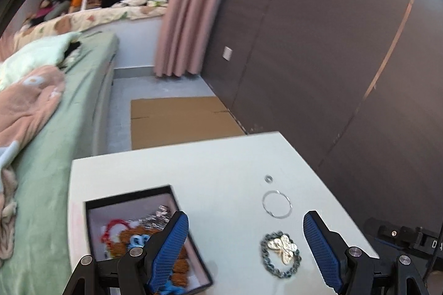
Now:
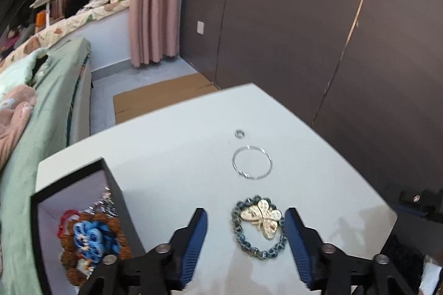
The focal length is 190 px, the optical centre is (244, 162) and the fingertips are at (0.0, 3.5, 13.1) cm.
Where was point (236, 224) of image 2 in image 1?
[265, 251]
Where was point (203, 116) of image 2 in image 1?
[239, 157]
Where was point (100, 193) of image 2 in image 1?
[154, 210]
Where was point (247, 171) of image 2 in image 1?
[273, 211]
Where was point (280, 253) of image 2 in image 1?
[293, 275]
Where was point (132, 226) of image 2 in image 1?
[193, 244]
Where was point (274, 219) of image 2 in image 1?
[291, 250]
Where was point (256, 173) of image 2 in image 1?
[279, 213]
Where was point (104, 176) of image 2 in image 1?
[167, 199]
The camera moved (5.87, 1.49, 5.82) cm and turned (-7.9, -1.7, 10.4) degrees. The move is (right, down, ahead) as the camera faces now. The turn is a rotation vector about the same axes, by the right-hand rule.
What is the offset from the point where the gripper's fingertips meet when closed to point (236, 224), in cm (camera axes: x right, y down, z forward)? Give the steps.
In image 1: (265, 251)
Lens distortion: too large to triangulate
Estimated depth ≈ 17.9 cm
Right of the camera ≈ -0.8 cm
Down from the camera ≈ 6.1 cm
Offset = (right, down, depth) − fingertips = (-0.8, 6.1, 17.9) − (0.0, 3.5, 13.1) = (-0.8, 2.6, 4.8) cm
Between the fingers? no
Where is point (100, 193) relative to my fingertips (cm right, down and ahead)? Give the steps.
In image 1: (154, 210)
Lens distortion: too large to triangulate
Estimated depth ≈ 15.6 cm
Right of the camera ≈ -15.3 cm
Down from the camera ≈ 3.2 cm
Offset = (right, down, depth) − fingertips = (-15.3, 3.2, 15.6) − (0.0, 3.5, 13.1) = (-15.3, -0.3, 2.5) cm
Between the fingers? no
